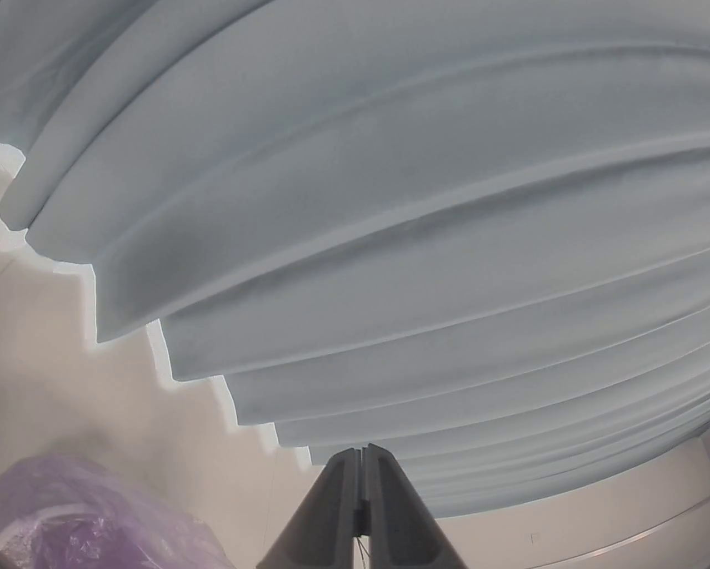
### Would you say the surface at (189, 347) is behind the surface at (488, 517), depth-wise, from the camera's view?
no

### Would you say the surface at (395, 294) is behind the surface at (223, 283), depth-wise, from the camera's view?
yes

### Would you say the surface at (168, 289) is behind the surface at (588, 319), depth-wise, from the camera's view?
no

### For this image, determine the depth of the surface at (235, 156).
About 297 mm from the camera.

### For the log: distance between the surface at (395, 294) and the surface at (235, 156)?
The distance is about 264 mm.

